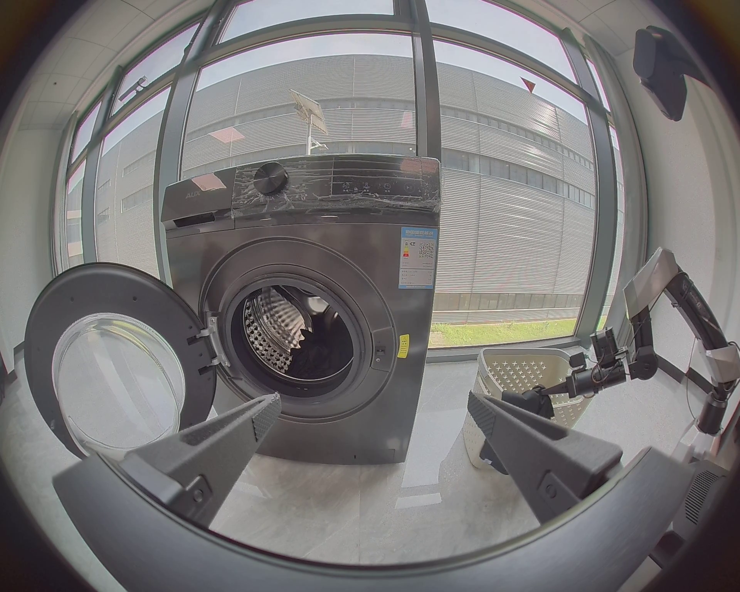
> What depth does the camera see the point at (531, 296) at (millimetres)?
1084 millimetres.
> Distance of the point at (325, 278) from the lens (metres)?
0.361 metres.
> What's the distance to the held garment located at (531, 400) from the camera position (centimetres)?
34.7 centimetres.
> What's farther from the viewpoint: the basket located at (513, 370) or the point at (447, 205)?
The point at (447, 205).
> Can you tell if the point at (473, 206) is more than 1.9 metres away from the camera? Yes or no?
No.
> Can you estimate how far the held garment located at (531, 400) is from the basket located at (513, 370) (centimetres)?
28.5 centimetres.
